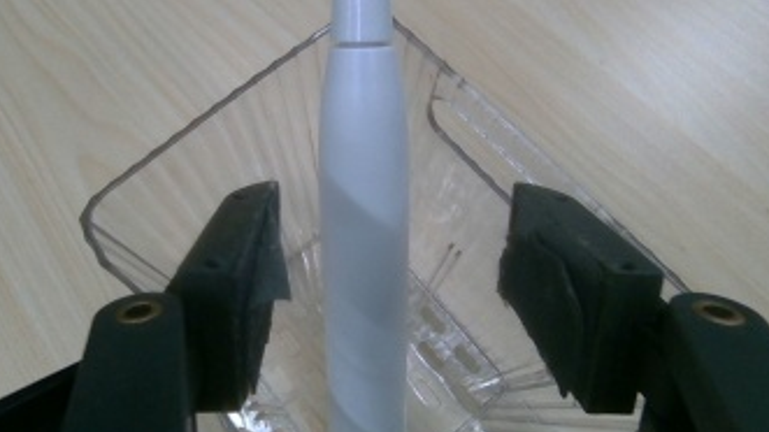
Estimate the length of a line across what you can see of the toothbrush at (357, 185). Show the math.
True size ≈ 2.1 cm
Endpoints: (319, 185), (407, 185)
Size in the image = 407 - 319 = 88 px
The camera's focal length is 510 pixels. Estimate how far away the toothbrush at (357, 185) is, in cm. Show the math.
Depth = focal length × true size / size in the image = 510 × 2.1 / 88 = 12.2 cm
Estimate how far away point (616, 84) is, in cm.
26.0
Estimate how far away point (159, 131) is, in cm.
24.9
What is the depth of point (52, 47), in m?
0.272
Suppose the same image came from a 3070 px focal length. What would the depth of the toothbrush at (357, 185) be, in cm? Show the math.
Depth = focal length × true size / size in the image = 3070 × 2.1 / 88 = 73.3 cm
